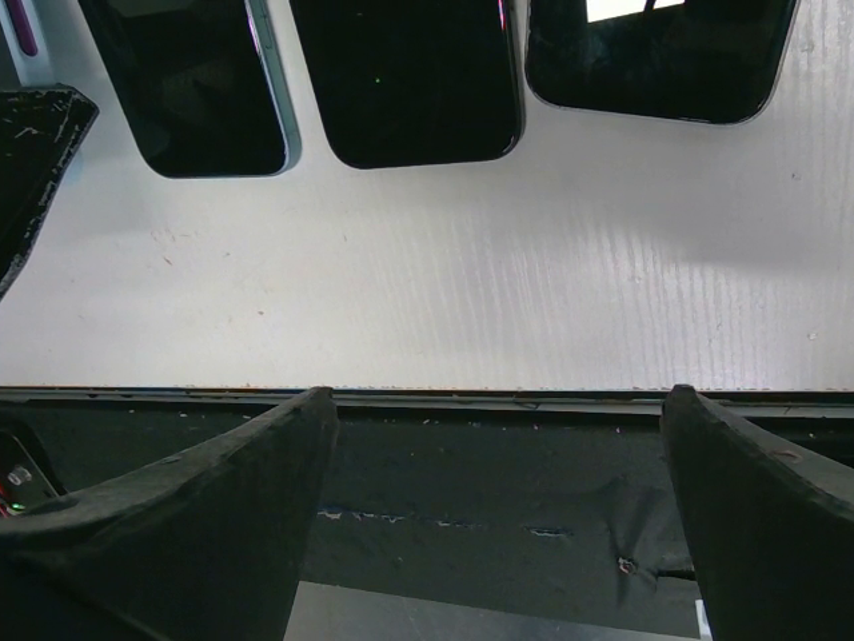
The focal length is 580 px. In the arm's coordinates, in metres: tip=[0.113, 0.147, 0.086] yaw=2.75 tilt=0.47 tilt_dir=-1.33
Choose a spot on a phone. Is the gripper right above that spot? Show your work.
Phone: at (412, 60)
Going straight down, the gripper lands at: (562, 281)
Error right in the picture ≈ -0.049 m
Error up in the picture ≈ 0.074 m
Picture right, in the arm's axes = (cos(yaw), sin(yaw)) = (cos(2.75), sin(2.75)) = (-0.924, 0.382)
Picture up, in the arm's axes = (-sin(yaw), cos(yaw)) = (-0.382, -0.924)
Move = error right × picture right + error up × picture up = -0.049 × (-0.924, 0.382) + 0.074 × (-0.382, -0.924) = (0.017, -0.087) m
New position = tip + move = (0.113, 0.147) + (0.017, -0.087) = (0.130, 0.060) m
Distance to move = √(0.017² + (-0.087)²) = 0.089 m
Lined up (within 0.02 m)? 0.089 ≥ 0.02, so no
